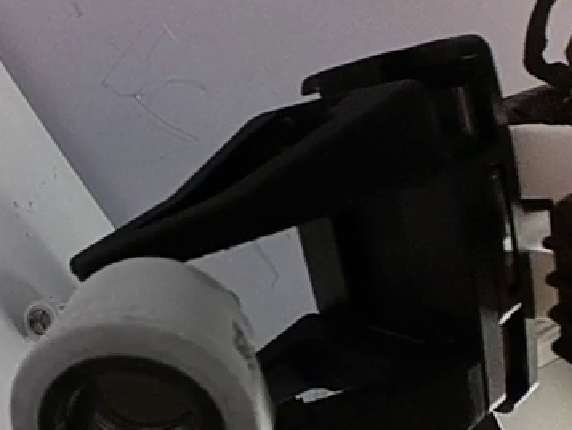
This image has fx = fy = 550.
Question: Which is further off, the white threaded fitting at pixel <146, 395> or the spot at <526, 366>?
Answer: The spot at <526, 366>

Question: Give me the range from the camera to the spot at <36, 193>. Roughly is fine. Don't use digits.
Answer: Fifty-three centimetres

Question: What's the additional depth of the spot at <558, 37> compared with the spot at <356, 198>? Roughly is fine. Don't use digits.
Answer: Fifty-three centimetres

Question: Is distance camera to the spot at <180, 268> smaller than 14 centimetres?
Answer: Yes

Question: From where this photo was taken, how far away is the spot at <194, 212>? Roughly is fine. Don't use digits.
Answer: Eleven centimetres

